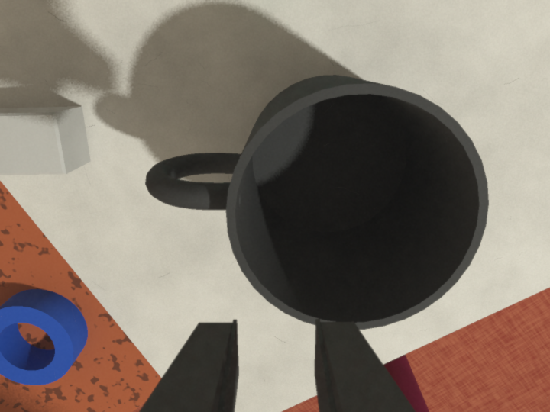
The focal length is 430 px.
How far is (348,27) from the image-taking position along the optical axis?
0.675ft

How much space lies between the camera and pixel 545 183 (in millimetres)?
228

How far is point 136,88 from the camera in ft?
0.71

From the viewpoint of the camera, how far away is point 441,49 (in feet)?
0.68

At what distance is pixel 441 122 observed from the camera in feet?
0.43

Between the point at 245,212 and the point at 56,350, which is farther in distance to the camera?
the point at 56,350

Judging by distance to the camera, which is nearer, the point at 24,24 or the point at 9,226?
the point at 24,24

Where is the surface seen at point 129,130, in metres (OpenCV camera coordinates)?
(-0.075, -0.039, 0.223)

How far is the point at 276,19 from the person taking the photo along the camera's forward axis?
205mm

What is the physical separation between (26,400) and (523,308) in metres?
1.09

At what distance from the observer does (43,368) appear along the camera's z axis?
250mm

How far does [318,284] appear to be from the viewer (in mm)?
178

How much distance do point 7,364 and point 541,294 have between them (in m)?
1.12

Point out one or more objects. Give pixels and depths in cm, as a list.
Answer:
- mug (344,201): 22.9 cm
- block (42,140): 19.5 cm

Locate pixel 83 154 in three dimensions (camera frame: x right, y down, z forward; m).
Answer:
(-0.097, -0.026, 0.219)

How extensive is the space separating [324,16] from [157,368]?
223 mm

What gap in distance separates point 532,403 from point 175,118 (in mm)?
1299

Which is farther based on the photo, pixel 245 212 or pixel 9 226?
pixel 9 226
